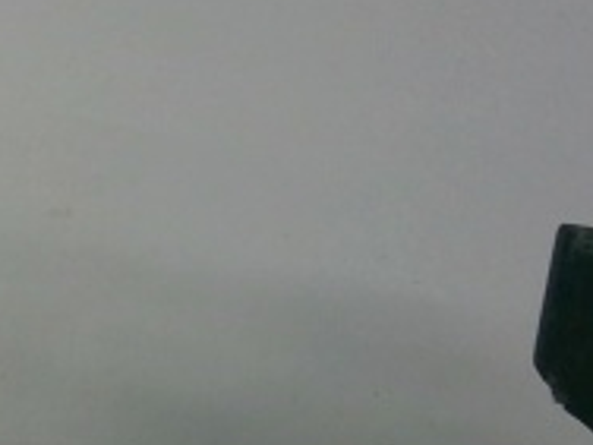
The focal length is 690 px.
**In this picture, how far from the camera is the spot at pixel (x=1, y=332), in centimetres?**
Approx. 14.7 centimetres.

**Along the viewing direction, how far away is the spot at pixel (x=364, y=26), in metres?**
Approx. 0.223 metres.

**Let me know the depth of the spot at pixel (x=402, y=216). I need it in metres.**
Approx. 0.183 metres.

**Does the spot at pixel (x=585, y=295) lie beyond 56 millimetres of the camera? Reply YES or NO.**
YES.

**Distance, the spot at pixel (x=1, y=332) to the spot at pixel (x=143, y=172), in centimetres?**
Approx. 5.6 centimetres.

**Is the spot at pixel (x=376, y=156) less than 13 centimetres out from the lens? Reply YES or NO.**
NO.

